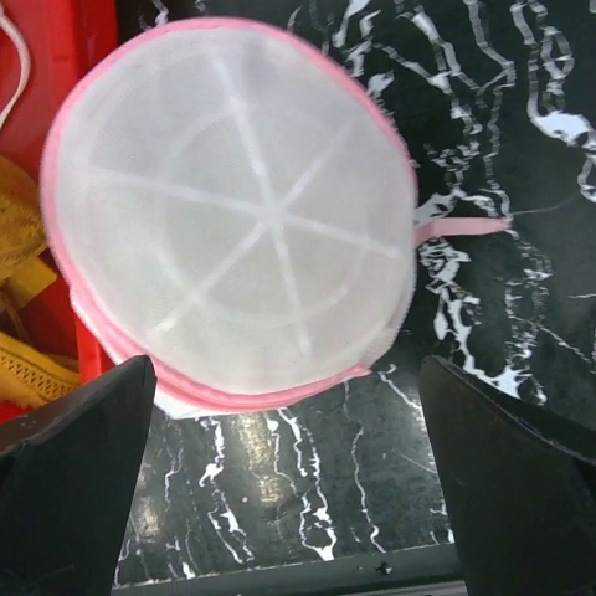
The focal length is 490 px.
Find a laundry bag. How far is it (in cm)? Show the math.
Pixel: (230, 185)
Edge pixels: (163, 27), (303, 397)
Span in pixels = √((303 - 163)² + (397 - 27)²) = 396 px
Real span ≈ 16.3 cm
Distance from the camera = focal length × real span / span in pixels = 490 × 16.3 / 396 = 20.2 cm
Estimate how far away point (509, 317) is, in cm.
28.4
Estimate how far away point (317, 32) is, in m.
0.280
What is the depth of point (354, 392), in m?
0.309
